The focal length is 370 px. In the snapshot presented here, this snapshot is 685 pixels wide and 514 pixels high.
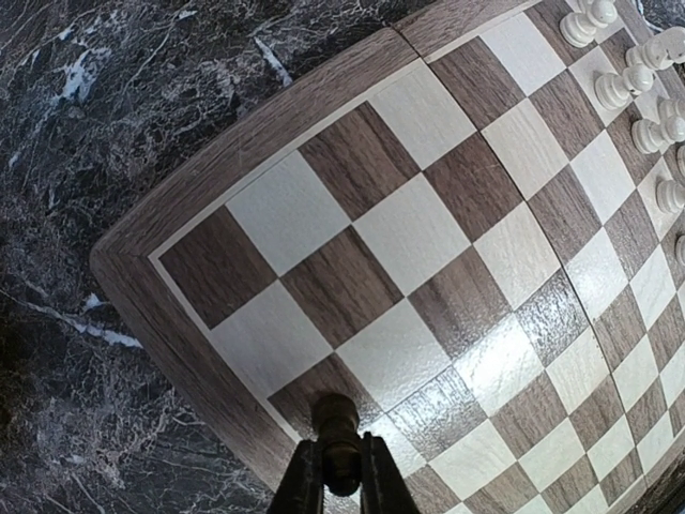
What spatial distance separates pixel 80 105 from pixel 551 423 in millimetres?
262

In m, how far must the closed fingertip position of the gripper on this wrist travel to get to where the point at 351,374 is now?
0.033

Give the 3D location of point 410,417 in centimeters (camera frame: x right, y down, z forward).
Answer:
(2.8, 5.8, 12.4)

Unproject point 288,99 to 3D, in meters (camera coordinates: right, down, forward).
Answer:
(-0.015, -0.054, 0.116)

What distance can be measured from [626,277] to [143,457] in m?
0.246

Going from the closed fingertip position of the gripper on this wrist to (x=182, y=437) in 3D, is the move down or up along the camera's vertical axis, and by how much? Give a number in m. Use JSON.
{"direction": "down", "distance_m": 0.031}

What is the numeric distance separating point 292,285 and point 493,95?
0.101 m

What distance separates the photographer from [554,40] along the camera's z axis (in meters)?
0.118

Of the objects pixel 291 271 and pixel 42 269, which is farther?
pixel 42 269

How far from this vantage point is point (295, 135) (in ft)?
0.383

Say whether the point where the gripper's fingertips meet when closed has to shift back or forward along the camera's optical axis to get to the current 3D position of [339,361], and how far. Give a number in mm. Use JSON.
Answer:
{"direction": "forward", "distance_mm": 29}

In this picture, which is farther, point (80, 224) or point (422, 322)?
point (80, 224)

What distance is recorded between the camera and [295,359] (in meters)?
0.121

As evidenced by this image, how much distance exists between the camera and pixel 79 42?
0.448 ft

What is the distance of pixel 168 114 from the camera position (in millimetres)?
142

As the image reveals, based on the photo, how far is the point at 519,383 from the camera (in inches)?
4.94

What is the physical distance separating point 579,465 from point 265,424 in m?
0.149

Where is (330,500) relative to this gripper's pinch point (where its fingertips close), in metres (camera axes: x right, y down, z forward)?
(-0.004, 0.043, 0.033)

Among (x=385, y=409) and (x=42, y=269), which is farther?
(x=42, y=269)

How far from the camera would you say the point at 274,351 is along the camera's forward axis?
0.120 meters

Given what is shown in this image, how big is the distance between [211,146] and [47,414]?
176 millimetres

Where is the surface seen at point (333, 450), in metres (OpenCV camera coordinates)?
(0.000, 0.050, 0.087)

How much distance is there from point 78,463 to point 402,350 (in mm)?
192

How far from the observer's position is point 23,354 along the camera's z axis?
0.147 meters

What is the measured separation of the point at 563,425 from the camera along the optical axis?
12.8 centimetres
